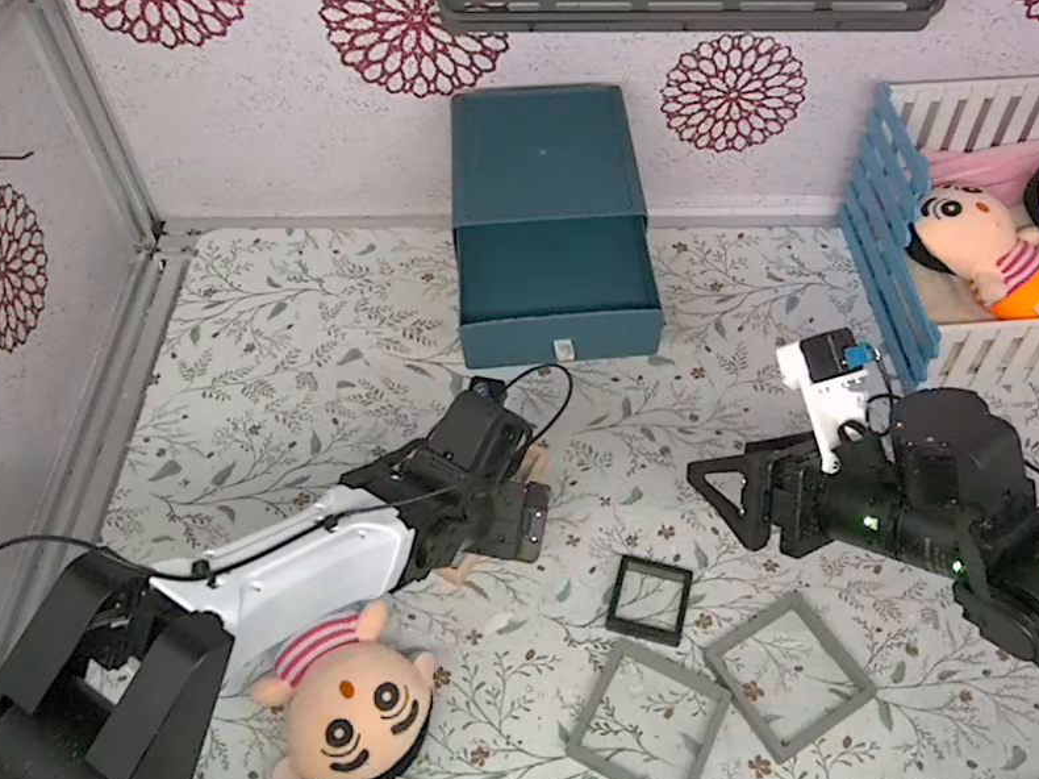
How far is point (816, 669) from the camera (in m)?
0.888
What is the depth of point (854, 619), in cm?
91.6
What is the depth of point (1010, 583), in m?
0.543
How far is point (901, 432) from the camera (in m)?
0.564
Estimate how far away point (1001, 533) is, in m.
0.564
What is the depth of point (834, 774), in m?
0.831
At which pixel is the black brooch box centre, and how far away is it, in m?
(649, 599), 0.930 m
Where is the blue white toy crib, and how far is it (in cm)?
(997, 226), 103.8 cm
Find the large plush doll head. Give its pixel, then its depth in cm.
(358, 720), 76.7 cm
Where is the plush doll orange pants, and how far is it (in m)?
(966, 233), 1.049 m
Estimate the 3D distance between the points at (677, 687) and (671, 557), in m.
0.126
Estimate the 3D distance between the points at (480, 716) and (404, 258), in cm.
56.2
